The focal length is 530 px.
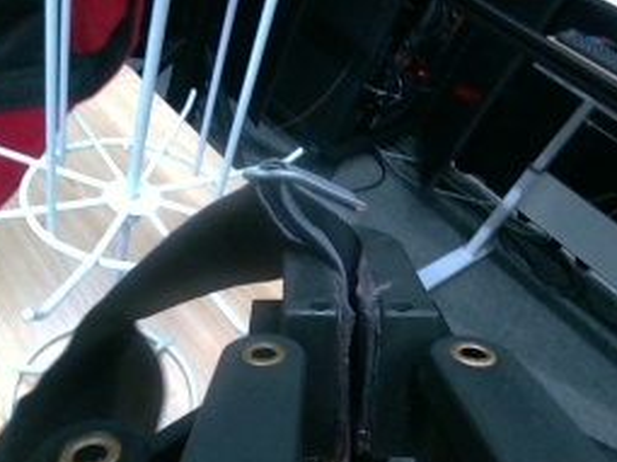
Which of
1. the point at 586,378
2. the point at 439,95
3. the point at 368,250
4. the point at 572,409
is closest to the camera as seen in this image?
the point at 368,250

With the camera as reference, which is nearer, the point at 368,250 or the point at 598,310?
the point at 368,250

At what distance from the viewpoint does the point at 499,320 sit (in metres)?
1.62

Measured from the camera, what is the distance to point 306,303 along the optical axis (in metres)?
0.08

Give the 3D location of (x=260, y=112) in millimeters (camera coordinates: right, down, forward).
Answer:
(-171, -412, 1845)

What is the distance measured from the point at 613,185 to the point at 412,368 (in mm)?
1861

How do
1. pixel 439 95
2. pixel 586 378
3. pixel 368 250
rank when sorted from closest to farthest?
pixel 368 250, pixel 586 378, pixel 439 95

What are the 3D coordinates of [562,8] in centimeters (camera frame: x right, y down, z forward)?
(65.8, -57.7, 141.0)

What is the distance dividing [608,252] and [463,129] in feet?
1.78

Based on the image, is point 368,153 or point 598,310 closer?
point 598,310

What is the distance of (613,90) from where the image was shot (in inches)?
36.60

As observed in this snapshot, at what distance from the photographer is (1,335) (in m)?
0.39

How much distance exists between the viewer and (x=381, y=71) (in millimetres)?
1735

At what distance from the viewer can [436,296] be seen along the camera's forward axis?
5.263ft

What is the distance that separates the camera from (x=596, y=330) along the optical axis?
1778 millimetres

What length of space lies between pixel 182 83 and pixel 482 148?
45.60 inches

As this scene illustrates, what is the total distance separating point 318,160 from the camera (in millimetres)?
1887

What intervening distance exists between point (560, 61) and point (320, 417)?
3.430 feet

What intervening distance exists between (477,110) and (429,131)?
0.43 metres

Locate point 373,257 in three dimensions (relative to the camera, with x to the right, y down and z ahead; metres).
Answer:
(0.012, 0.005, 0.099)

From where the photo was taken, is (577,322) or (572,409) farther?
(577,322)

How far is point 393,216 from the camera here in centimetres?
184.3

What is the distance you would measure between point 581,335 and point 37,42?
1818 millimetres
